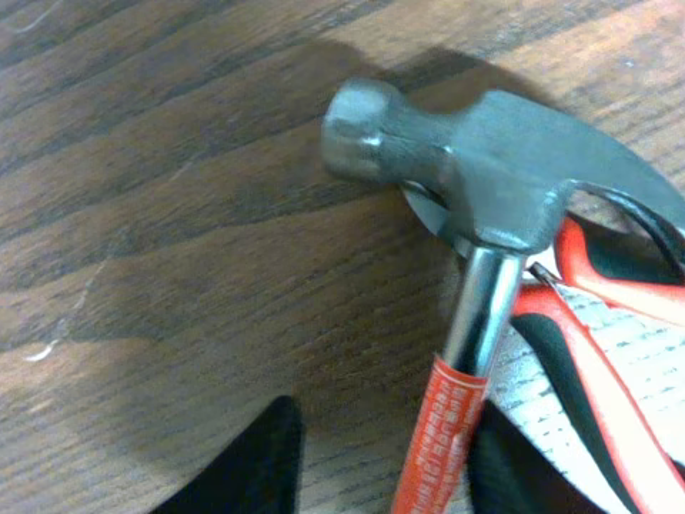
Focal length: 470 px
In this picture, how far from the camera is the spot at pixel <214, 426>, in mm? 104 mm
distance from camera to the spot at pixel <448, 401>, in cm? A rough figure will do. 8 cm
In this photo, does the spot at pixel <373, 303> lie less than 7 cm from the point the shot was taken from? no
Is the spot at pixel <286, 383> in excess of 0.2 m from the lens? no
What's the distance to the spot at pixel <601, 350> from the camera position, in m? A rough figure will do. 0.08 m
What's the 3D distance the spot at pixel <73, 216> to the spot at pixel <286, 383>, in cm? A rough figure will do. 6 cm
